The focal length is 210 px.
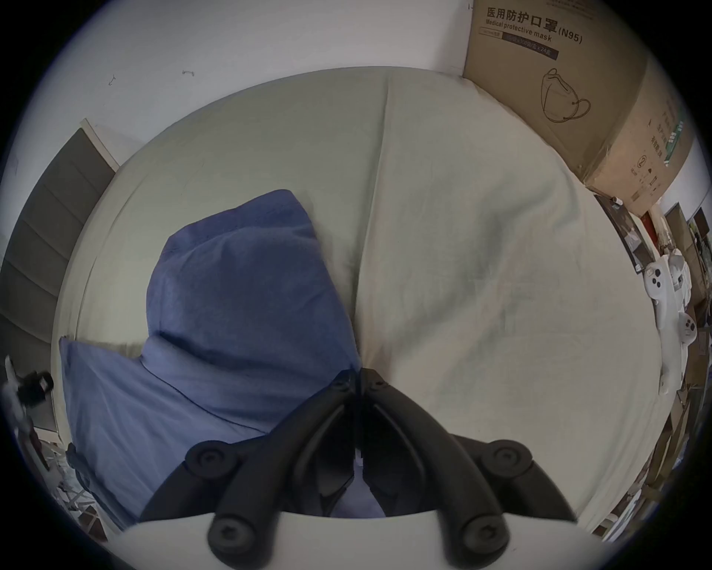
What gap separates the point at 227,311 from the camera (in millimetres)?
138

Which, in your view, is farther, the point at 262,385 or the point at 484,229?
the point at 484,229

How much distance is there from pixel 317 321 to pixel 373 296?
0.04m

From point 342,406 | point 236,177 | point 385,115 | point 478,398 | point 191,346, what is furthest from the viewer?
point 385,115

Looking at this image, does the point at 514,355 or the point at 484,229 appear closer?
the point at 514,355

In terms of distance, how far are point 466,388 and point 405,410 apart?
0.06 metres

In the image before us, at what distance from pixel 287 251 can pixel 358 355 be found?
0.09 m

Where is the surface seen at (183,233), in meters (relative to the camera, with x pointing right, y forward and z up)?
(-0.172, 0.160, 0.052)

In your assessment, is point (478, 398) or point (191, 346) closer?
point (478, 398)

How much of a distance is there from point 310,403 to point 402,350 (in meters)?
0.06

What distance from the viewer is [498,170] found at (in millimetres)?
181

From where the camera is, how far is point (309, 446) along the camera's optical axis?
0.05 meters

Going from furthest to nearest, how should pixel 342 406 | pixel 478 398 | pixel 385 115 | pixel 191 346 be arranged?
1. pixel 385 115
2. pixel 191 346
3. pixel 478 398
4. pixel 342 406

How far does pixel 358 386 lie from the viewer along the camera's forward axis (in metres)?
0.09

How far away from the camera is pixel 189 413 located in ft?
0.35

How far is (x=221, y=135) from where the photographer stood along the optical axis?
25.3cm

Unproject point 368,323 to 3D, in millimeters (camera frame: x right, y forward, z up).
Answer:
(8, 125, -23)

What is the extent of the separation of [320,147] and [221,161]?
0.14m

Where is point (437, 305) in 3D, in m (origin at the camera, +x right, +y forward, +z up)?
(0.052, 0.127, -0.013)

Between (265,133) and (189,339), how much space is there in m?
0.28

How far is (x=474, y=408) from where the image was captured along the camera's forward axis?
10.2cm

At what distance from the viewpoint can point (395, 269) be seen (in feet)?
0.45

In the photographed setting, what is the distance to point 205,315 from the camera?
5.39 inches
